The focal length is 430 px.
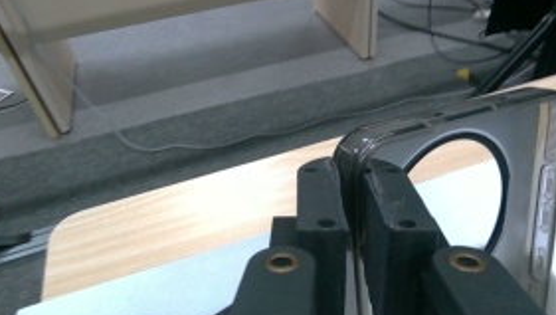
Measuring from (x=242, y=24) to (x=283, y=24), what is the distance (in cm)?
21.1

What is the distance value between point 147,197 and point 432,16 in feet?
6.32

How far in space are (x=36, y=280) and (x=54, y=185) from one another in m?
0.37

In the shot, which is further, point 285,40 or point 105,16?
point 285,40

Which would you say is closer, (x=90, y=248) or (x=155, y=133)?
(x=90, y=248)

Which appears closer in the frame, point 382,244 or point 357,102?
point 382,244

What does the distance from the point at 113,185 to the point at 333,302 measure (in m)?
1.40

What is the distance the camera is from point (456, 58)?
66.91 inches

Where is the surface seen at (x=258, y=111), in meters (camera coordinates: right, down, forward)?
(-0.069, -0.166, 1.587)

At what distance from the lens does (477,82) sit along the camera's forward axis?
156.1 cm

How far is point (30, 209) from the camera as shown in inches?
53.11

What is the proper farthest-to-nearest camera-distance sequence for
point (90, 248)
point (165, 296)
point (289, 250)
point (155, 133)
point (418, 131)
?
point (155, 133), point (90, 248), point (165, 296), point (418, 131), point (289, 250)

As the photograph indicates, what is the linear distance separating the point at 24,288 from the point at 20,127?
76.9 centimetres

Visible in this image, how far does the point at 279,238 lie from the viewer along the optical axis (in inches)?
3.47

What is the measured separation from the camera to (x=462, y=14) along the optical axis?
1.95 m

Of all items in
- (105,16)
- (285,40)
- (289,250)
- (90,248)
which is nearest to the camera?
(289,250)

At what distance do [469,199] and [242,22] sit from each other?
79.76 inches

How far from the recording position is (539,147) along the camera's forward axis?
148mm

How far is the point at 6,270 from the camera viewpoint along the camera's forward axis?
1.18 meters

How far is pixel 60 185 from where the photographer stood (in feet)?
4.64

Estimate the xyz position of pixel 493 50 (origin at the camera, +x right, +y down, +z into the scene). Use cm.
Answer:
(88.8, -44.0, 170.4)

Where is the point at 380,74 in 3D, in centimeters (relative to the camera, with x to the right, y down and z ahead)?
(41.1, -33.0, 168.8)

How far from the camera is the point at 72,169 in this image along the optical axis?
4.797 feet
